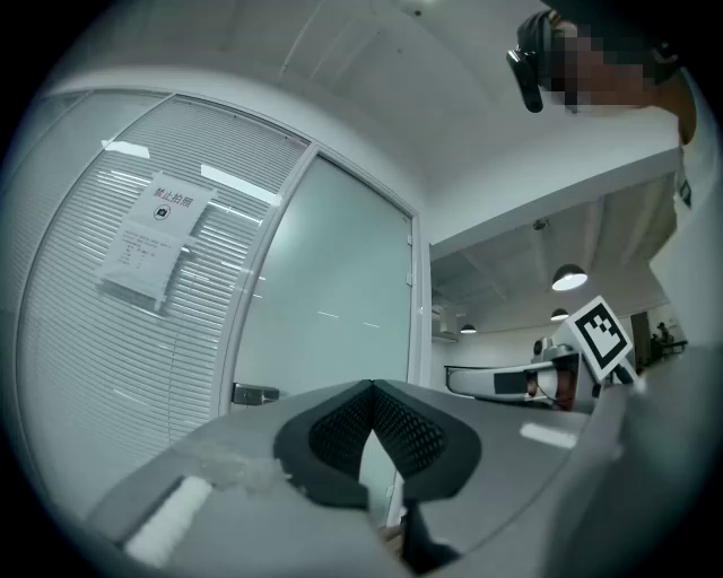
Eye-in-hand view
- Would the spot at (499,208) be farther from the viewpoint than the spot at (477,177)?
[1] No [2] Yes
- [1]
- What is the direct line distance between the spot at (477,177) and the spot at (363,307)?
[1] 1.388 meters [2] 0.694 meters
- [1]
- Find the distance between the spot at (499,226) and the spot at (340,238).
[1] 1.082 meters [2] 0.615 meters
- [1]
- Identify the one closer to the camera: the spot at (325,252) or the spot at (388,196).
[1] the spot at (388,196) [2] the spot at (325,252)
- [2]
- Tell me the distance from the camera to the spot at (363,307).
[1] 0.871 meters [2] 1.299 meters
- [1]
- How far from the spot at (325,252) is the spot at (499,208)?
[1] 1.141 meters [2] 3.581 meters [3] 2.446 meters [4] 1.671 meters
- [1]
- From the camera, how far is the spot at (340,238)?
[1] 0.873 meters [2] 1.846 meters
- [1]
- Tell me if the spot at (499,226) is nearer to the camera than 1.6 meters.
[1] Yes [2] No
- [1]
